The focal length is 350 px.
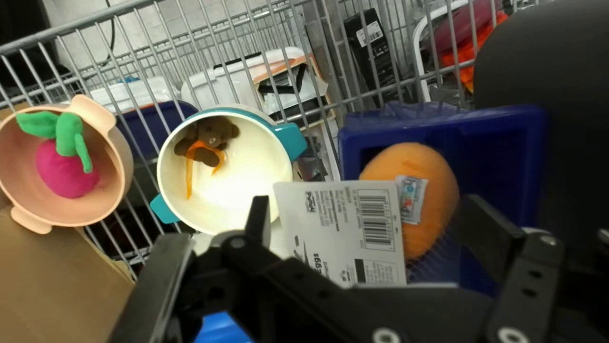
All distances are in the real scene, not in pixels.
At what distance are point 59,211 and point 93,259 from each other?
3.43 inches

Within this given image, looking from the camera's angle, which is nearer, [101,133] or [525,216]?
[525,216]

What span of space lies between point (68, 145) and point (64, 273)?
154 mm

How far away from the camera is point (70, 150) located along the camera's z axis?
31.1cm

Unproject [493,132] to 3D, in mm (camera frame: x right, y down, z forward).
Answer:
(130, -27, 238)

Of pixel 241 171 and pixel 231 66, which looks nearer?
pixel 241 171

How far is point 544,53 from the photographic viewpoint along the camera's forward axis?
0.25m

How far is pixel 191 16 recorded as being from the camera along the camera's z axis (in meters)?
0.98

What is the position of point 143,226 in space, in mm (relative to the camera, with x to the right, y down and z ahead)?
(-190, 64, 415)

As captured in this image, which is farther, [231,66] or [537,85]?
[231,66]

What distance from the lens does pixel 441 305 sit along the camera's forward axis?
8.9cm

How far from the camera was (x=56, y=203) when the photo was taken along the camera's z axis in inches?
13.78

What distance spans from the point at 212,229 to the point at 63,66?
2.975 ft

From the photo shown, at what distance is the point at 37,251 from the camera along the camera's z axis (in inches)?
13.96

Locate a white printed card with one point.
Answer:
(333,214)

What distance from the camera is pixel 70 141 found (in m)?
0.30

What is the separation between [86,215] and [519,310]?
38.0cm

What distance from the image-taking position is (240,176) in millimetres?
376
